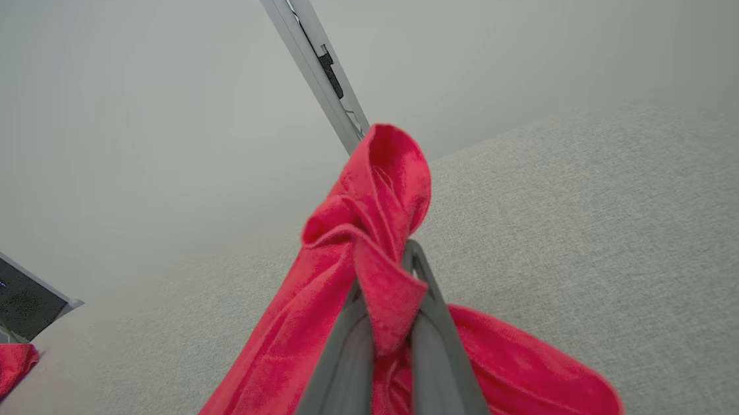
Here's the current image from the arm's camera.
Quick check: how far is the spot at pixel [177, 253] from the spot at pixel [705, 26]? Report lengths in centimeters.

118.7 cm

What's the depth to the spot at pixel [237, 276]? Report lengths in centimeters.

36.3 cm

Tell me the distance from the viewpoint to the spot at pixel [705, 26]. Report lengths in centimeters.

50.8 cm

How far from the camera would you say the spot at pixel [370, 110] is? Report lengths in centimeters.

63.8 cm

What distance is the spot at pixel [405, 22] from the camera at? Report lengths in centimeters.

55.0 cm

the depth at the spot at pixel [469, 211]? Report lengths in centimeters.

27.8 cm

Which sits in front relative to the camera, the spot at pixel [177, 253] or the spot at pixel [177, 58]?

the spot at pixel [177, 58]

